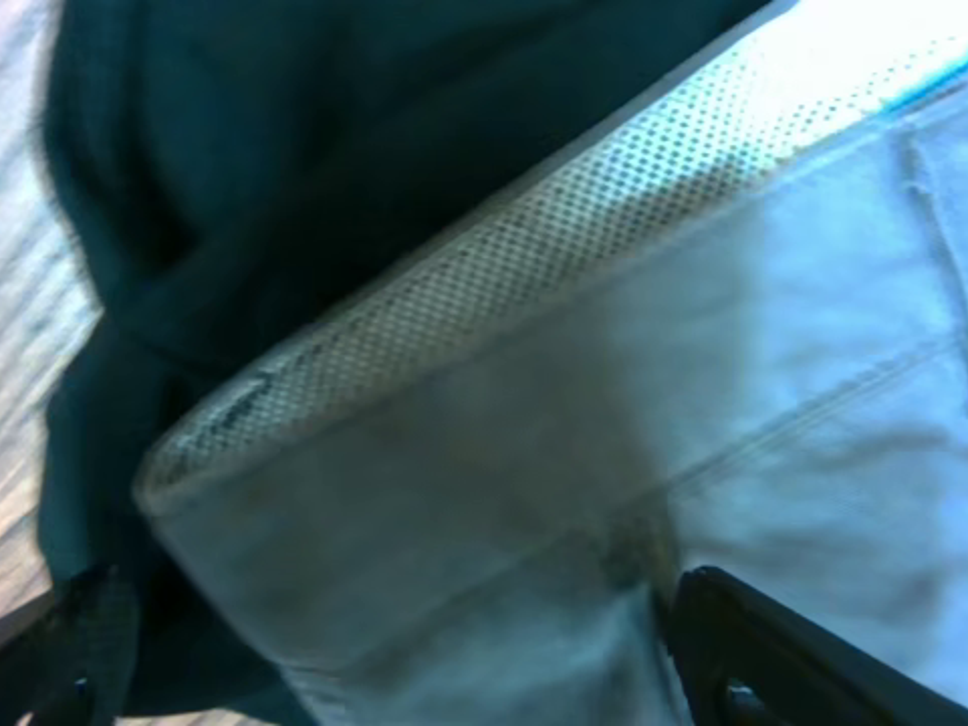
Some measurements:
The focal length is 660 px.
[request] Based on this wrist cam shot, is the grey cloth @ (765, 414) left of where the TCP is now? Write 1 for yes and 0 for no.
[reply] 0
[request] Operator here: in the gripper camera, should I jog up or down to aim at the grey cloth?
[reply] Up
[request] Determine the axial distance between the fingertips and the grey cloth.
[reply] 34 millimetres
